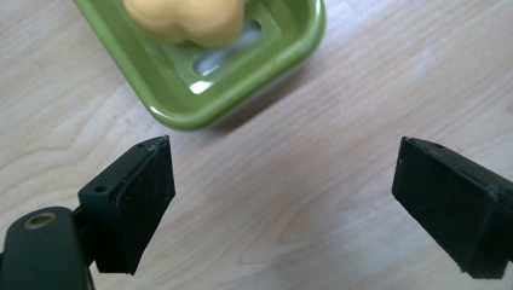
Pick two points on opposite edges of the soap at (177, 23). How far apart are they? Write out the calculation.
Real size ≈ 4.7 cm
Opposite edges: (137, 23), (242, 23)
Size in the image = 242 - 137 = 105 px
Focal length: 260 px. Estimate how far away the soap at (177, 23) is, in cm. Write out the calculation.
Distance from the camera = focal length · real size / size in the image = 260 · 4.7 / 105 = 11.6 cm
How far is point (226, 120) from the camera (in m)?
0.154
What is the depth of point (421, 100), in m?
0.146
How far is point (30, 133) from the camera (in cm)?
16.3
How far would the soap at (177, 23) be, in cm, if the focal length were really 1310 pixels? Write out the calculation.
Distance from the camera = focal length · real size / size in the image = 1310 · 4.7 / 105 = 58.6 cm
